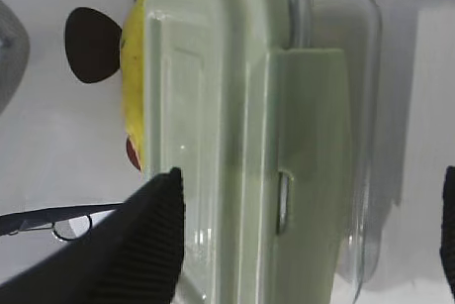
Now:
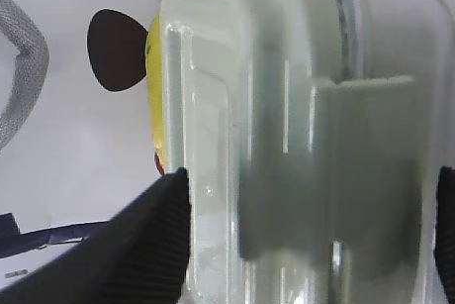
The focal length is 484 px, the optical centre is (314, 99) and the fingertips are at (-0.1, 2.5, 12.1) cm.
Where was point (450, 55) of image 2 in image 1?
[377, 41]
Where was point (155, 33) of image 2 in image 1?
[131, 26]
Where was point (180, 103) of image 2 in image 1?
[159, 77]
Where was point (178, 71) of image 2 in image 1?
[158, 51]
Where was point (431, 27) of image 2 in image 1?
[363, 18]
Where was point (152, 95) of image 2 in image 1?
[126, 85]
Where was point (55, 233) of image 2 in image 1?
[27, 217]
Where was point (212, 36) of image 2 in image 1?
[189, 20]
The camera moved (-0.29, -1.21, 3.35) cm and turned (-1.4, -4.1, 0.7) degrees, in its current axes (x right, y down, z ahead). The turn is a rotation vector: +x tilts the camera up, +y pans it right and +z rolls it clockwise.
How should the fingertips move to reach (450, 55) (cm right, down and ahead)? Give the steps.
Same point in image 1: (377, 41)
Lens distortion: small
With the camera's turn undone = (377, 41) rotated by (1.4, 4.1, -0.7) degrees = (412, 27)
Parallax in x = 412 - 450 = -38 px
Pixels from centre = 412 - 314 = 98 px
Depth = (focal length · move right - pixels from centre · move ahead) / parallax = (484 · (-0.29) - 98 · 3.35) / (-38) = (-140.36 - 328.3) / (-38) = -468.66 / (-38) = 12.3 cm
Right of the camera = (x - centre x) · depth / focal length = (450 - 314) · 12.3 / 484 = 3.5 cm
Down from the camera = (y - centre y) · depth / focal length = (55 - 99) · 12.3 / 484 = -1.1 cm
From the fingertips = (right, down, depth) - fingertips = (3.5, -1.1, 12.3) - (-0.1, 2.5, 12.1) = (3.6, -3.6, 0.2) cm
Between the fingers? no
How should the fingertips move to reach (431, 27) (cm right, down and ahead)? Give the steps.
Same point in image 1: (363, 18)
Lens distortion: small
With the camera's turn undone = (363, 18) rotated by (1.4, 4.1, -0.7) degrees = (398, 4)
Parallax in x = 398 - 431 = -33 px
Pixels from centre = 398 - 314 = 84 px
Depth = (focal length · move right - pixels from centre · move ahead) / parallax = (484 · (-0.29) - 84 · 3.35) / (-33) = (-140.36 - 281.4) / (-33) = -421.76 / (-33) = 12.8 cm
Right of the camera = (x - centre x) · depth / focal length = (431 - 314) · 12.8 / 484 = 3.1 cm
Down from the camera = (y - centre y) · depth / focal length = (27 - 99) · 12.8 / 484 = -1.9 cm
From the fingertips = (right, down, depth) - fingertips = (3.1, -1.9, 12.8) - (-0.1, 2.5, 12.1) = (3.2, -4.4, 0.7) cm
Between the fingers? no
